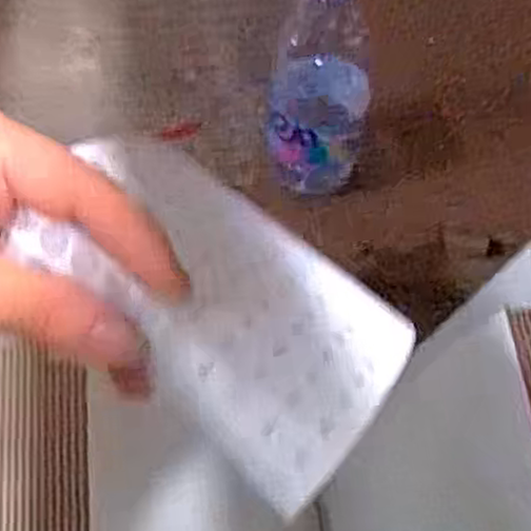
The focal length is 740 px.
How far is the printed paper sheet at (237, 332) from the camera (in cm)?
23.6
